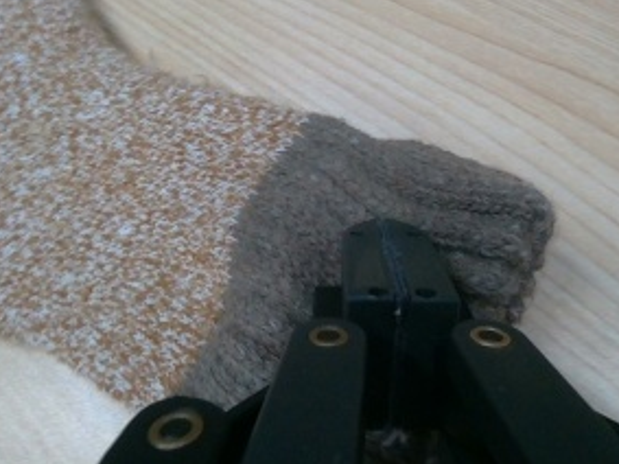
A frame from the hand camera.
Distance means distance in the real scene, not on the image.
1. Straight-line distance, the spot at 486,202 to the spot at 326,187? Tell me briefly.
About 38 mm, straight-line.
2. Looking at this photo, what's the depth of the spot at 486,202? Answer in a sentence.
The camera is 103 mm from the spot at 486,202.
3. What's the range from the camera to the spot at 215,99? Tell me briefly.
Close to 147 mm.
